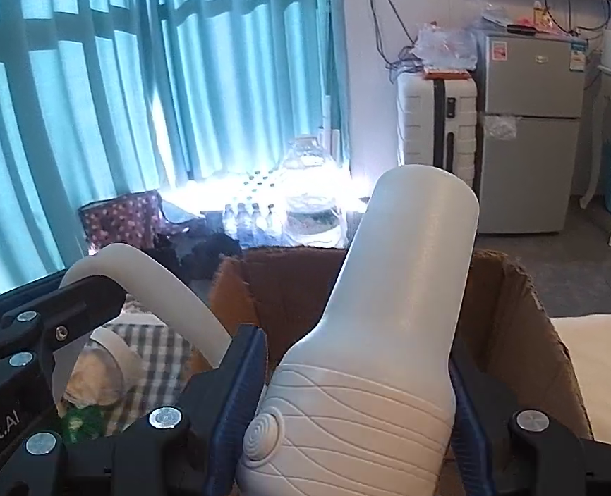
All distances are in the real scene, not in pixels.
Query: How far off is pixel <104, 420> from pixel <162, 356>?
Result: around 10.0 cm
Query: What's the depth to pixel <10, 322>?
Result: around 11.5 cm
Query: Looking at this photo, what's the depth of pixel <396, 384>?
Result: around 8.4 cm
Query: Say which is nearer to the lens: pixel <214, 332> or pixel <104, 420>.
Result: pixel <214, 332>
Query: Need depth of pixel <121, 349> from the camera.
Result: around 40.1 cm
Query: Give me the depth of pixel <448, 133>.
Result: around 145.3 cm
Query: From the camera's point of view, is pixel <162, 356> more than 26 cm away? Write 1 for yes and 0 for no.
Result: 1
